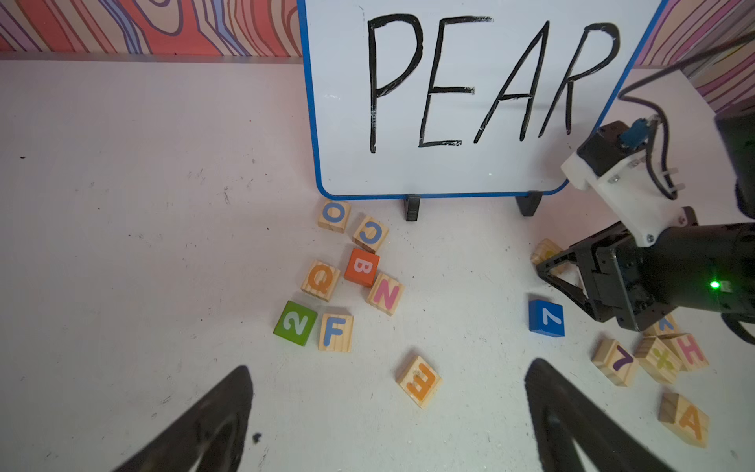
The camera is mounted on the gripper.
What left/right and up/down correction puts the block located at (x=686, y=418) dead ahead of the jaws? Round it. Say it as you would aloud.
twenty-nine centimetres to the right / seventeen centimetres down
What advance is still needed to bring the fingertips level with the block located at (x=686, y=418)? Round it. Say it as you would aloud.
nine centimetres
